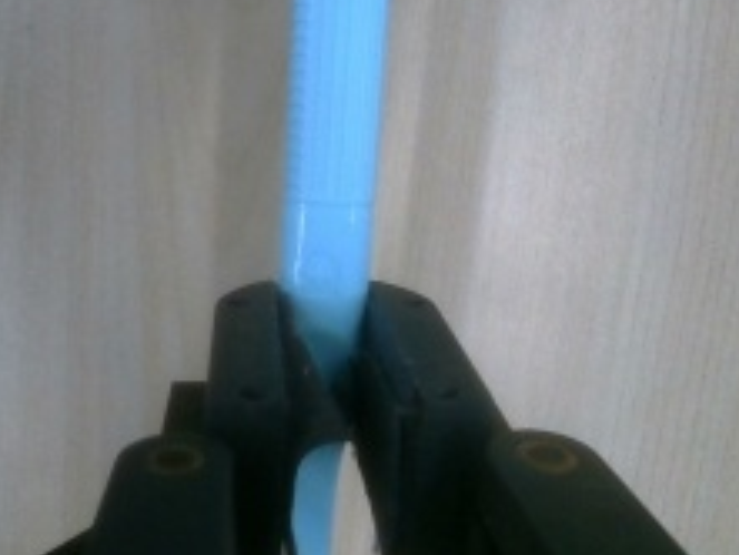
whats closer to the camera point column 255, row 439 or point column 446, row 202
Answer: point column 255, row 439
Estimate depth: point column 172, row 105. [mm]
Answer: 138
Estimate how far from the lens point column 356, row 28 is. [mm]
Answer: 82
Estimate the true distance between point column 255, row 439 and point column 697, row 299. [mm]
Answer: 111
